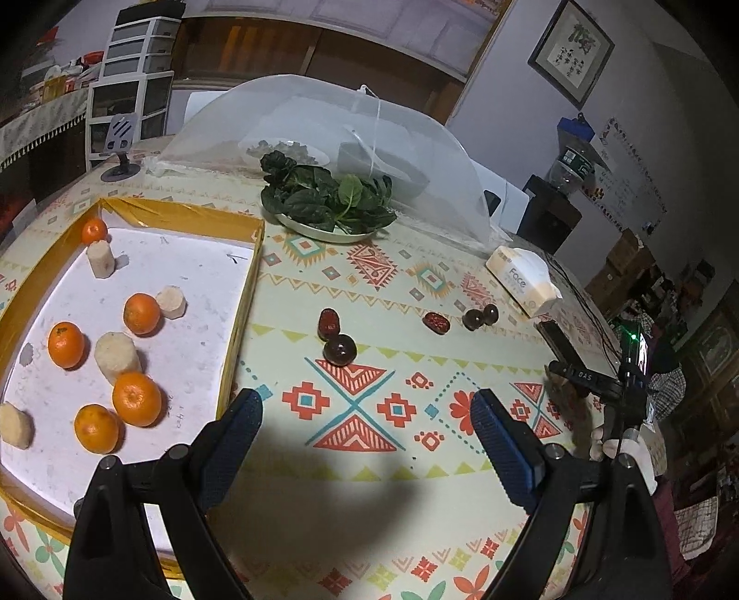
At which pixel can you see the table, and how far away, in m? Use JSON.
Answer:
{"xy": [370, 286], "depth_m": 0.337}

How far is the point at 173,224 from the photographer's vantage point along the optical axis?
0.840ft

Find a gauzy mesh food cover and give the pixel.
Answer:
[324, 134]

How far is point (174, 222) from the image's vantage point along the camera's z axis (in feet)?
0.838

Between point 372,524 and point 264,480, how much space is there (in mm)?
81

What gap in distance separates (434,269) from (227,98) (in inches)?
18.81

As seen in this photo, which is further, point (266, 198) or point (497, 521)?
point (266, 198)

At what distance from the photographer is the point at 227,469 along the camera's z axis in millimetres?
72

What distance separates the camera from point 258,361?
0.218m

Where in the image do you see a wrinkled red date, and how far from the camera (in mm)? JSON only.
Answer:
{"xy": [329, 322], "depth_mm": 251}

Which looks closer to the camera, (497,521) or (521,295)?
(497,521)

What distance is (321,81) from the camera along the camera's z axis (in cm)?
41.0

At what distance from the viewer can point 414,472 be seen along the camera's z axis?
200mm

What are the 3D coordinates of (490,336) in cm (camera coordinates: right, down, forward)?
(17.0, 3.2, 36.5)

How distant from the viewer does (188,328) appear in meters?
0.205

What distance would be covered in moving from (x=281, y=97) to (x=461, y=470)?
62.6 centimetres

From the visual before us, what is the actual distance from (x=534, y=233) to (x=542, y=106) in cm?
80.5

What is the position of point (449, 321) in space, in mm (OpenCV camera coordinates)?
(105, 10, 352)

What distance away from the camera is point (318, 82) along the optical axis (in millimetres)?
408
